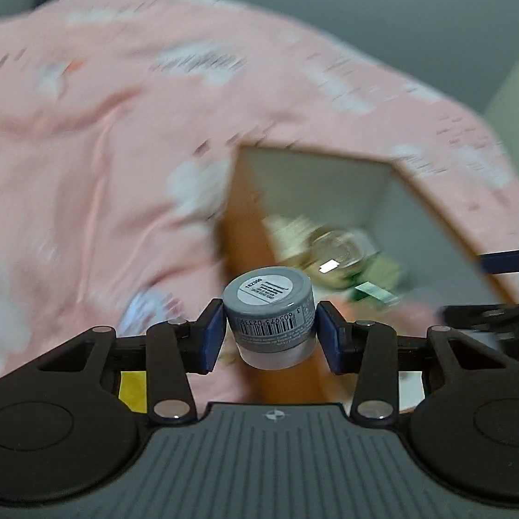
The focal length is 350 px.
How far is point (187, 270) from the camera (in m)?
0.309
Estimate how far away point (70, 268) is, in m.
0.258
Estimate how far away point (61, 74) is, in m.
0.396
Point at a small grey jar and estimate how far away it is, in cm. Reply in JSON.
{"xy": [268, 315], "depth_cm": 12.2}
